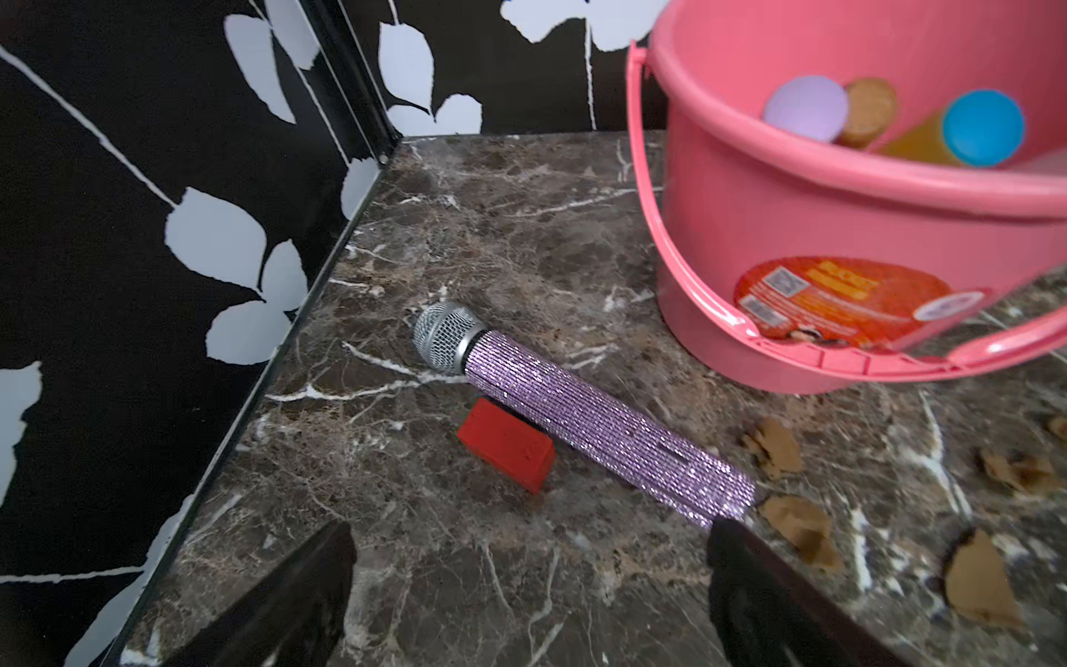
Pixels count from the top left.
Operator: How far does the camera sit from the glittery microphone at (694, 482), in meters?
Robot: I'd estimate 0.201m.
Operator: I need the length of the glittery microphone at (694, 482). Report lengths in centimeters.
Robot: I'd say 22.5cm.
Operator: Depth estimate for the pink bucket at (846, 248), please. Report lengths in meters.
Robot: Approximately 0.142m.
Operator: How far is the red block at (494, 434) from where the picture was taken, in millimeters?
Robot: It's 236mm away.
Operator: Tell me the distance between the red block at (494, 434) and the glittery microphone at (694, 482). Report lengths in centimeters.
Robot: Around 11.7cm, point to point.
